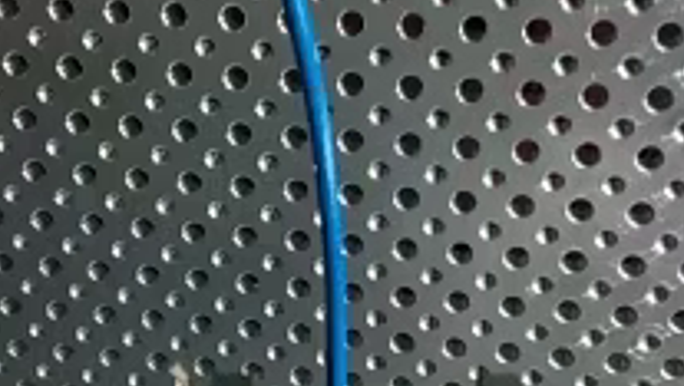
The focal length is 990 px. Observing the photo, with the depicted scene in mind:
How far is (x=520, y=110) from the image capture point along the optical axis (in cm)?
33.4

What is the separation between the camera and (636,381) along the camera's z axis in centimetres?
36.6

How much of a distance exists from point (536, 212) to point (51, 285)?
192 millimetres

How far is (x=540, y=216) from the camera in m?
0.347

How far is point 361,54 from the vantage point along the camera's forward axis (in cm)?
33.6

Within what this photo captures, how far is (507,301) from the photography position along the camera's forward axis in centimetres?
36.6

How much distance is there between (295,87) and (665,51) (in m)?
0.122

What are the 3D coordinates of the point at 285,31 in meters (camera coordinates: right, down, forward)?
(-0.019, -0.053, 0.338)

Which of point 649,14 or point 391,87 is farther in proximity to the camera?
point 391,87

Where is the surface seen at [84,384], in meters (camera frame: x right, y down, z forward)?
(-0.108, 0.080, 0.412)

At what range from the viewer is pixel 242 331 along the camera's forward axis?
1.277 ft

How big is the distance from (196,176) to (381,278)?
78mm

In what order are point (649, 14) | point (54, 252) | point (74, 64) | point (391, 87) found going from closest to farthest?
point (649, 14), point (391, 87), point (74, 64), point (54, 252)

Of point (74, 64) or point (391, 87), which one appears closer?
point (391, 87)

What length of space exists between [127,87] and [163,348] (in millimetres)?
108

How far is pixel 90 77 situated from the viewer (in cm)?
35.7

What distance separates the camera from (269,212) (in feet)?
1.210

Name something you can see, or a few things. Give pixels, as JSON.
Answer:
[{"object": "cable", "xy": [318, 123]}]
